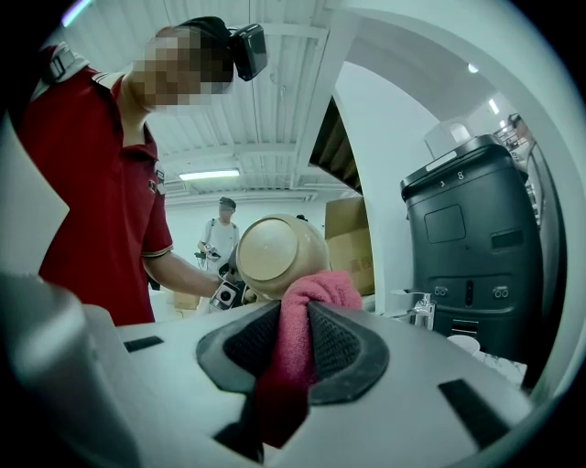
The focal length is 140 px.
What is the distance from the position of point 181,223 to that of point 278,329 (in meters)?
4.537

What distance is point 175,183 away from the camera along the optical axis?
2694 mm

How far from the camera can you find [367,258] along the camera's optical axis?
90.3cm

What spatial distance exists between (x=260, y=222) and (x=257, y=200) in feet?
12.545

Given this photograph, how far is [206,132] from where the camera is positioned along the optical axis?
5.602 feet

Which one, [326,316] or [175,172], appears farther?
[175,172]

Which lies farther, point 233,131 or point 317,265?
point 233,131

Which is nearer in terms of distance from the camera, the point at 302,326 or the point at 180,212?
the point at 302,326

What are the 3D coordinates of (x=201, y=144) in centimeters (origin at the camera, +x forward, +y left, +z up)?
(192.5, 162.8, 154.9)

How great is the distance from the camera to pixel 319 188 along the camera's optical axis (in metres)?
3.304

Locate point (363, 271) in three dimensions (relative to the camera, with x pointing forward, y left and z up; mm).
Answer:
(882, -481, -266)

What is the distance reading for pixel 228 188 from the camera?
11.640 ft

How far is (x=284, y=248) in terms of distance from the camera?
129mm

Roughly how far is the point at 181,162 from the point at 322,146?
2.671m

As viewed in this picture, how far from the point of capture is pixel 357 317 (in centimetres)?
7.3

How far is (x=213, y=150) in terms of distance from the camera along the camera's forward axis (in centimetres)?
202.9

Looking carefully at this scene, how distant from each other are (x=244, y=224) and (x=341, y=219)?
320.0 centimetres

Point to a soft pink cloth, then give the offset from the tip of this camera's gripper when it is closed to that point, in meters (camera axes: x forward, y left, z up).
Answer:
(320,292), offset (-0.001, -0.028, 0.005)

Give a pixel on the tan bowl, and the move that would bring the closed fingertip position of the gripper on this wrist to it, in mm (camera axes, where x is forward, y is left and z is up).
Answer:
(273, 257), offset (23, 13, 30)
